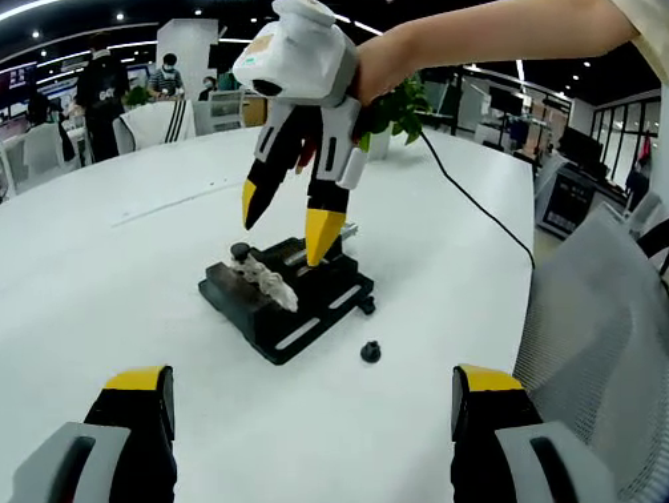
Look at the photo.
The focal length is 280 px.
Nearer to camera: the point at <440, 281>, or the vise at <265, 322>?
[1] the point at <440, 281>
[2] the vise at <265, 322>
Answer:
2
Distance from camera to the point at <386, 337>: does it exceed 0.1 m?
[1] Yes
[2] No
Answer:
1
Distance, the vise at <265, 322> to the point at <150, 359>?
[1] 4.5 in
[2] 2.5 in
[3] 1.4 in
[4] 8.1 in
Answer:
1
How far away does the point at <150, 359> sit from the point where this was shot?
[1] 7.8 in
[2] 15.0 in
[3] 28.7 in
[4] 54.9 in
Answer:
1
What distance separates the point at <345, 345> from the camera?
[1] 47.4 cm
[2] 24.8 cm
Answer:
2
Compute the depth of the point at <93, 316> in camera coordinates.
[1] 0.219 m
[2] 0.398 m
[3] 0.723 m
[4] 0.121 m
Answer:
1
